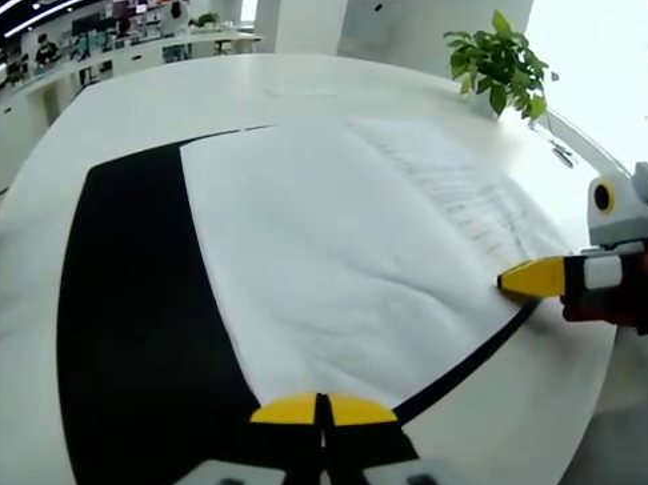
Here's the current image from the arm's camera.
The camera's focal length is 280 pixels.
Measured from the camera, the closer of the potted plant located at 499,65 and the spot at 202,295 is the spot at 202,295.
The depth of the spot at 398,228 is 0.204 metres.
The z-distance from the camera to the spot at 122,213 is 0.182 metres.
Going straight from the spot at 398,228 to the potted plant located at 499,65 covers 0.830 metres.
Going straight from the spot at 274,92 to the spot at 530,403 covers 0.529 metres.
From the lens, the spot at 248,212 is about 0.197 metres away.
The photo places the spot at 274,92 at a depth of 0.438 metres.
